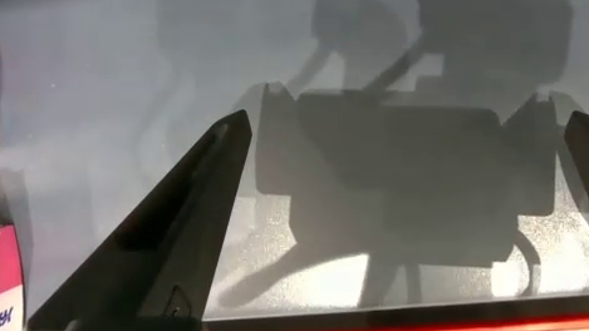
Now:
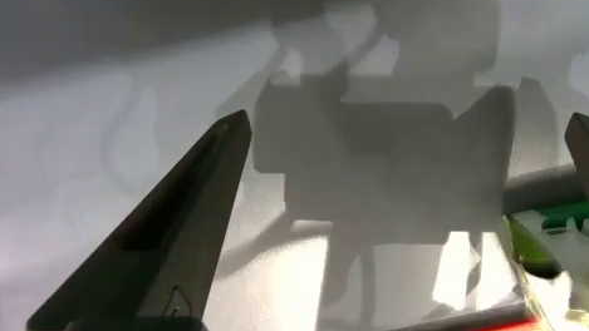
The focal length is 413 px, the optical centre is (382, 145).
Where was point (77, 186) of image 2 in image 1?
[181, 96]
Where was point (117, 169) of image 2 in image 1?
[226, 82]
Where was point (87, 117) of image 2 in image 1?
[200, 21]
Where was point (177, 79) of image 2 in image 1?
out of view
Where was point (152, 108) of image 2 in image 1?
[272, 18]
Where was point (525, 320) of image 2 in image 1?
out of view
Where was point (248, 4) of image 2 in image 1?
out of view
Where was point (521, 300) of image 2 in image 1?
out of view
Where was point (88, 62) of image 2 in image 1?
out of view
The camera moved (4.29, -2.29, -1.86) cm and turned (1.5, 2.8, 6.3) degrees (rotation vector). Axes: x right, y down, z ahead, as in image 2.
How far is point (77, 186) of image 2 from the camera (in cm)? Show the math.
In image 1: (181, 96)
Lens distortion: small
Corrected for the turn = (181, 96) rotated by (-1.5, -2.8, -6.3) degrees = (152, 130)
Parallax in x = 152 - 77 = 75 px
Pixels from centre = 152 - 382 = -230 px
Depth = (focal length · move right - pixels from centre · move ahead) / parallax = (413 · 4.29 - (-230) · (-1.86)) / 75 = (1771.77 - 427.8) / 75 = 1343.97 / 75 = 17.9 cm
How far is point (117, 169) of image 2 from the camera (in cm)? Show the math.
In image 1: (226, 82)
Lens distortion: small
Corrected for the turn = (226, 82) rotated by (-1.5, -2.8, -6.3) degrees = (198, 111)
Parallax in x = 198 - 117 = 81 px
Pixels from centre = 198 - 382 = -184 px
Depth = (focal length · move right - pixels from centre · move ahead) / parallax = (413 · 4.29 - (-184) · (-1.86)) / 81 = (1771.77 - 342.24) / 81 = 1429.53 / 81 = 17.6 cm
